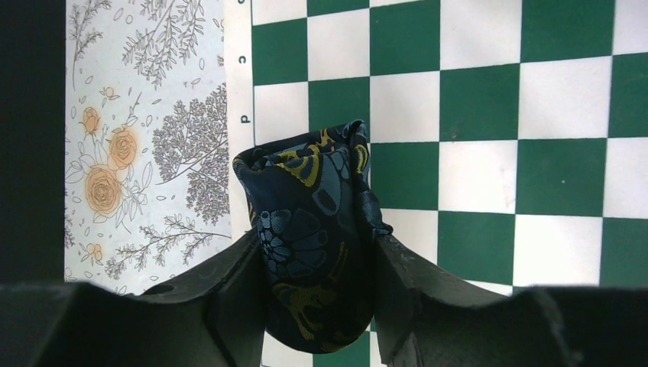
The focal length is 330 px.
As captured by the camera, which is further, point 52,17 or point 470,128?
point 52,17

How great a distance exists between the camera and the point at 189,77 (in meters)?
0.223

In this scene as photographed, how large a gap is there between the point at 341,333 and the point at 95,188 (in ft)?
0.799

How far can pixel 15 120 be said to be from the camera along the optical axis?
23.6cm

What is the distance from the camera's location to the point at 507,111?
0.163 meters

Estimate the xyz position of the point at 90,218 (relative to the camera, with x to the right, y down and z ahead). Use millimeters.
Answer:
(-192, 25, 265)

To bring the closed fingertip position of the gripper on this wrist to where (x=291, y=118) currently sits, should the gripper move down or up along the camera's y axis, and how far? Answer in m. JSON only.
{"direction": "up", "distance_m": 0.060}

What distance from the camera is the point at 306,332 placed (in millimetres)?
118

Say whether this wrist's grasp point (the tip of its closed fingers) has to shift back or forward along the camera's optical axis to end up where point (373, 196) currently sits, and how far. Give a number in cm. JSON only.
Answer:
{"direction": "back", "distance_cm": 2.1}

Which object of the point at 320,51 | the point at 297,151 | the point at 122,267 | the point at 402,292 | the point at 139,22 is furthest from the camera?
the point at 122,267

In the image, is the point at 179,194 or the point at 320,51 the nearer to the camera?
the point at 320,51

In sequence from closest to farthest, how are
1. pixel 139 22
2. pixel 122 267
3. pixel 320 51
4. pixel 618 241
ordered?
pixel 618 241, pixel 320 51, pixel 139 22, pixel 122 267

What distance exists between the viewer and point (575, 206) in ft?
0.514

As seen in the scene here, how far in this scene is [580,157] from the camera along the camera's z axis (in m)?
0.155

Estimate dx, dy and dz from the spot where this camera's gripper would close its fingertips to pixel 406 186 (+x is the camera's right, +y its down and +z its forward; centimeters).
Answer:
(4.7, -1.9, 3.3)

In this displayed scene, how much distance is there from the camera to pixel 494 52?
0.534 ft

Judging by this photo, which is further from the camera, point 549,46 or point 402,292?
point 549,46

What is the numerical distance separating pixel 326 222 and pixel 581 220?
0.131 m

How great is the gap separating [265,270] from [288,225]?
0.77 inches

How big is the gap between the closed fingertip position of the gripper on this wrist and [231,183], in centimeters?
9.3

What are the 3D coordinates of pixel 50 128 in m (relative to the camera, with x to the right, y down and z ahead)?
(-0.218, -0.047, 0.257)

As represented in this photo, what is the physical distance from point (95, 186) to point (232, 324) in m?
0.243

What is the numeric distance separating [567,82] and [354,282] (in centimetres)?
13.8

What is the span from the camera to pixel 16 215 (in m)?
0.242

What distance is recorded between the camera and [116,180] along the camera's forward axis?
25.2cm

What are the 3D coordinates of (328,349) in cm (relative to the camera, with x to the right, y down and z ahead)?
(0.1, 5.9, 11.9)
